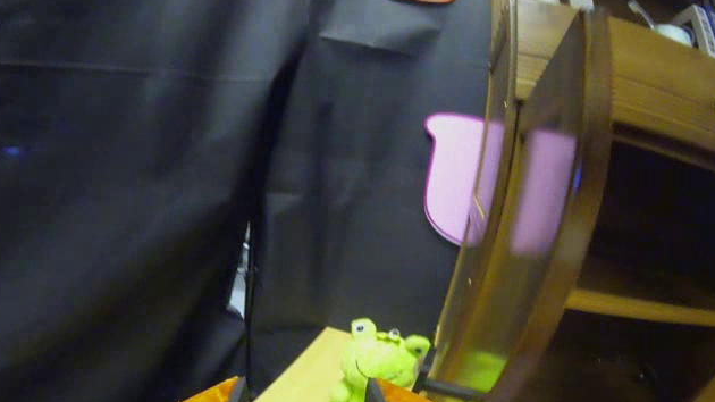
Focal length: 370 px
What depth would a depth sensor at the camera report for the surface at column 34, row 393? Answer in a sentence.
The estimated depth of the surface at column 34, row 393 from the camera is 243 millimeters.
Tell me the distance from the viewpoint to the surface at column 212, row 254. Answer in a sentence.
The distance from the camera to the surface at column 212, row 254 comes out to 532 millimeters.
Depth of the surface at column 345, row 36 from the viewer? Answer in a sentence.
Along the camera's viewing axis, the surface at column 345, row 36 is 663 millimeters out.
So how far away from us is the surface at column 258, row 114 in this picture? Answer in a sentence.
Seen from the camera, the surface at column 258, row 114 lies at a depth of 516 millimeters.
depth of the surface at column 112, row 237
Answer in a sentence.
From the lens, the surface at column 112, row 237 is about 349 millimeters away.
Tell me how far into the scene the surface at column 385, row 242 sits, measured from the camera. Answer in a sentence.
In this image, the depth of the surface at column 385, row 242 is roughly 747 millimeters.
